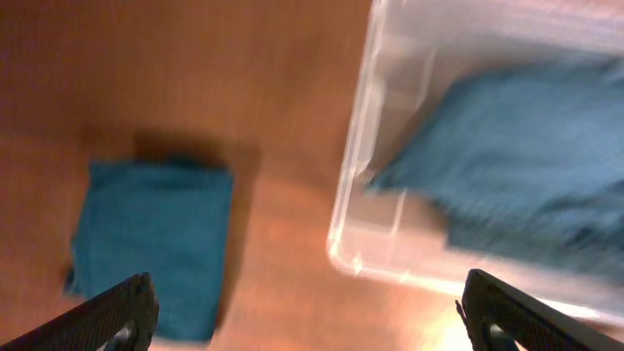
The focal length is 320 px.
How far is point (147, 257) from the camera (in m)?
0.391
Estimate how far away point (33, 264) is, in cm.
44.4
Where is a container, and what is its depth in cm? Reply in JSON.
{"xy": [436, 39], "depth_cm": 39.4}
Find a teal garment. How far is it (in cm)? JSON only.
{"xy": [152, 227], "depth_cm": 38.8}
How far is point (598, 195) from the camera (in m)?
0.345
